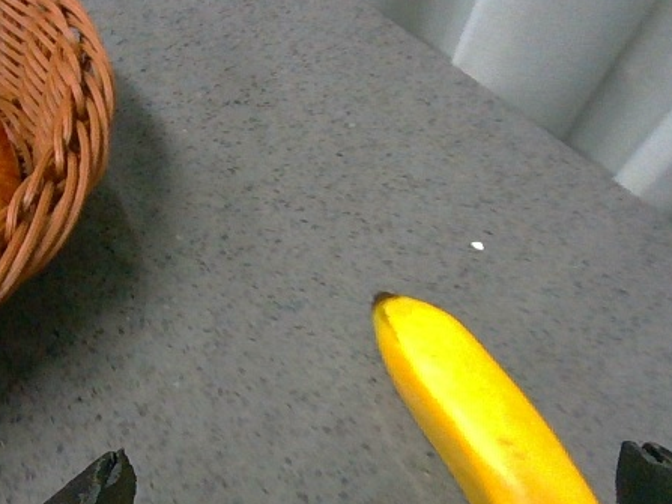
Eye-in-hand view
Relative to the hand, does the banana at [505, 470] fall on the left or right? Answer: Right
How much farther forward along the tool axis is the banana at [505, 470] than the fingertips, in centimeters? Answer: 7.3 centimeters
